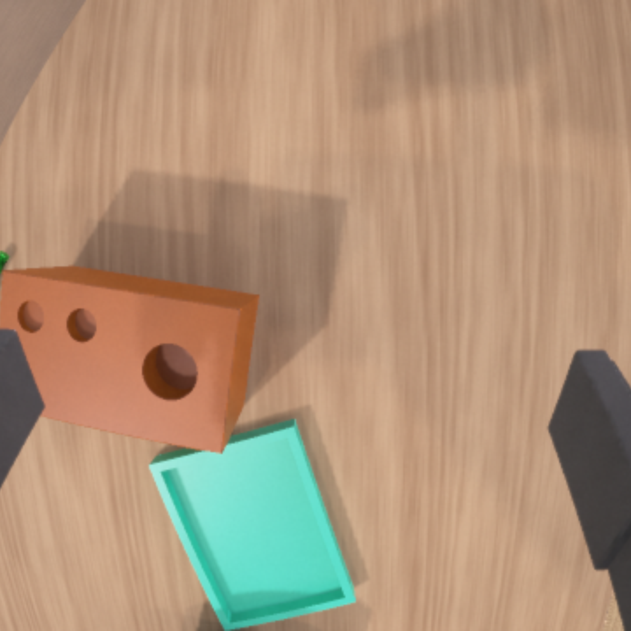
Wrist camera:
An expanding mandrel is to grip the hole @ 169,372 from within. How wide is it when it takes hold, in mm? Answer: 19 millimetres
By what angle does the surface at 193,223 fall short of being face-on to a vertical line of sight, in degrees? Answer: 0 degrees
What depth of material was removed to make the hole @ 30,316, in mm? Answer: 4 millimetres
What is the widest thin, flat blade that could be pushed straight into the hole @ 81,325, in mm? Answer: 11 millimetres
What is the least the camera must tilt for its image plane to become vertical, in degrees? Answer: 84 degrees
